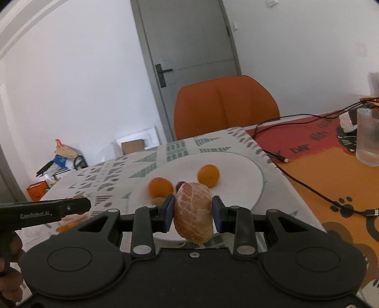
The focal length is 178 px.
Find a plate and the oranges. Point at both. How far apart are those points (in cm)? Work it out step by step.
Plate: at (241, 175), depth ≈ 27.4 cm
Oranges: at (161, 187), depth ≈ 27.7 cm
Difference in the image plane ≈ 12.9 cm
Depth difference = 27.7 - 27.4 = 0.3 cm
Distance = sqrt(difference in the image plane^2 + depth difference^2) = sqrt(12.9^2 + 0.3^2) = 12.9 cm
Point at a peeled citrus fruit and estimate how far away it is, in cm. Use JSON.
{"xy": [193, 210], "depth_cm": 11.5}
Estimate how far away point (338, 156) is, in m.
0.284
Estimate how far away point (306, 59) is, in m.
0.666
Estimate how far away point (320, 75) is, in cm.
61.1
